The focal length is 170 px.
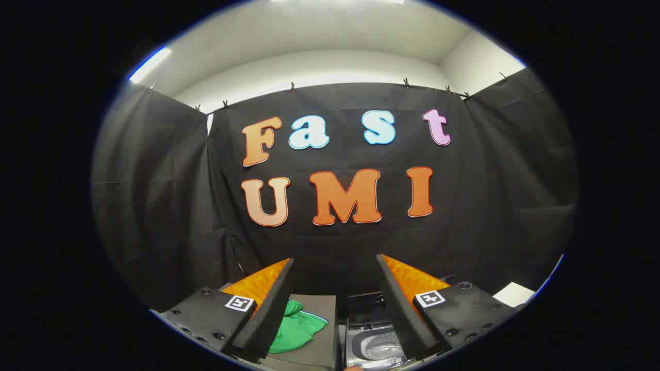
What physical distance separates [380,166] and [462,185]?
567 mm

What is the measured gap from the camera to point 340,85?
935mm

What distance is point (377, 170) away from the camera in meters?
0.88

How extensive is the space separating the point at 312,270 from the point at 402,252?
0.55m

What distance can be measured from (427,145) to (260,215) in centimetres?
111.9

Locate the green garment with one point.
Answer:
(293,330)

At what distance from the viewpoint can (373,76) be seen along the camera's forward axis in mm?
933

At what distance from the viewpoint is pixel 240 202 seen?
0.95 m

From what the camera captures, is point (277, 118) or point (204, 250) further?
point (277, 118)

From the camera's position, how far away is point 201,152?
86.5cm

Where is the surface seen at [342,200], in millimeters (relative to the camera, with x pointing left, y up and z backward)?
(-45, -49, -882)

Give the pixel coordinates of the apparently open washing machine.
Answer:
[379, 340]

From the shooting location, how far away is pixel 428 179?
0.86 m

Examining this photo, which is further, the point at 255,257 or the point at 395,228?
the point at 255,257

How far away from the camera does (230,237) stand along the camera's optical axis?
0.93 meters

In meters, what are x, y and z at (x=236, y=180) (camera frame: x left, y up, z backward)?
(0.622, 0.087, -0.948)

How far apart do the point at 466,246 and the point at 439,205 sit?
420 mm

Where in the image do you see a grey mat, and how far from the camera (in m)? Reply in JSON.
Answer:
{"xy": [315, 304], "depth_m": 0.383}

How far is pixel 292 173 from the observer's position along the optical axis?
0.91 meters
